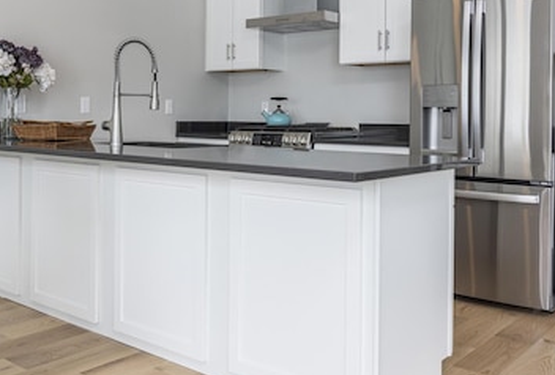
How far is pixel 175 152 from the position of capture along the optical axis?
2.74 m

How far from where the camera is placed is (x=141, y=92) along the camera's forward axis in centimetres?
489

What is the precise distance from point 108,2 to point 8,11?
0.77 metres

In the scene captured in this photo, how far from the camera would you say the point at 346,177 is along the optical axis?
188 cm

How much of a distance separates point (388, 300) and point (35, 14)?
3154mm

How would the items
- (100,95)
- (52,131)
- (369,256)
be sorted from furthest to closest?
1. (100,95)
2. (52,131)
3. (369,256)

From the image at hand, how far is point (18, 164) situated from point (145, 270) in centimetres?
114

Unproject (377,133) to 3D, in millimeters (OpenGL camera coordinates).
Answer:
(707, 387, -4677)

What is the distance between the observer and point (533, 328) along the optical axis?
10.8 ft

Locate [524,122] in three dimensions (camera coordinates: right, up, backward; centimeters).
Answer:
(127, 34, -341)

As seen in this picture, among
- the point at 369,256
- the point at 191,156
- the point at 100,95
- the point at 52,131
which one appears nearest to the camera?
the point at 369,256

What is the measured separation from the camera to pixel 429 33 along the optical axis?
374 centimetres

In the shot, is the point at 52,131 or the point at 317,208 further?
the point at 52,131

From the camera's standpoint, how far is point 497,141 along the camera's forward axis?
352 cm

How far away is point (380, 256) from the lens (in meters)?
2.08

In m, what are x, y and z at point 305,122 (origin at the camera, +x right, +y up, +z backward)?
(0.22, 0.52, -5.21)

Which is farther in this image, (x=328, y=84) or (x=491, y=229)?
(x=328, y=84)

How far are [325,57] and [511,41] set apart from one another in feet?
6.11

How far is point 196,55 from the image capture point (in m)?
5.33

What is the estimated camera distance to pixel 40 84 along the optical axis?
13.4 feet

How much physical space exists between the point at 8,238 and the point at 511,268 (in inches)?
105

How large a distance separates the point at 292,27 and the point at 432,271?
2.90 m

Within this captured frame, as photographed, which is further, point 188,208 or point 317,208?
point 188,208
